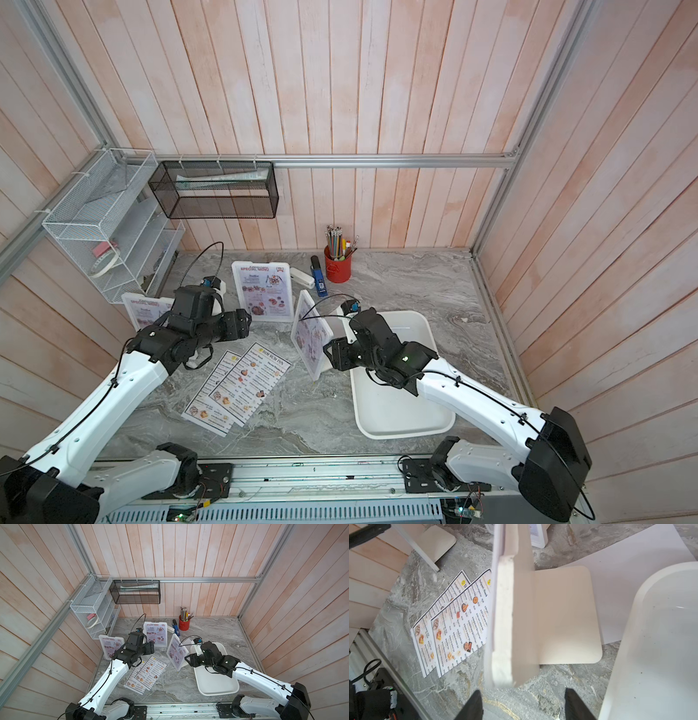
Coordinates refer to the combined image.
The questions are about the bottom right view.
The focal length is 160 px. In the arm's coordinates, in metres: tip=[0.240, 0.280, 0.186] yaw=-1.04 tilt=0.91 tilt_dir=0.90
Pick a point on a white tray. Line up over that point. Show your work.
White tray: pixel (630, 625)
Spot straight below the gripper: (576, 683)
Error right in the image ≈ 0.073 m
Error up in the image ≈ 0.057 m
Image right, in the arm's axes = (cos(yaw), sin(yaw)) = (cos(-1.04), sin(-1.04)) = (0.506, -0.862)
Image up, in the arm's axes = (-sin(yaw), cos(yaw)) = (0.862, 0.506)
Move = error right × image right + error up × image up = 0.073 × (0.506, -0.862) + 0.057 × (0.862, 0.506) = (0.086, -0.034) m
New position = tip + move = (0.240, 0.280) + (0.086, -0.034) = (0.326, 0.246) m
Distance to move = √(0.086² + (-0.034)²) = 0.092 m
Lined up before the move (within 0.02 m)? 0.092 ≥ 0.02, so no
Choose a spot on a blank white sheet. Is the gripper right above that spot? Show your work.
Blank white sheet: pixel (630, 557)
Spot straight below the gripper: (576, 683)
Error right in the image ≈ 0.101 m
Error up in the image ≈ 0.172 m
Image right, in the arm's axes = (cos(yaw), sin(yaw)) = (cos(-1.04), sin(-1.04)) = (0.506, -0.862)
Image up, in the arm's axes = (-sin(yaw), cos(yaw)) = (0.862, 0.506)
Move = error right × image right + error up × image up = 0.101 × (0.506, -0.862) + 0.172 × (0.862, 0.506) = (0.199, 0.000) m
New position = tip + move = (0.240, 0.280) + (0.199, 0.000) = (0.439, 0.280) m
Distance to move = √(0.199² + 0.000²) = 0.199 m
Lined up (within 0.02 m)? 0.199 ≥ 0.02, so no
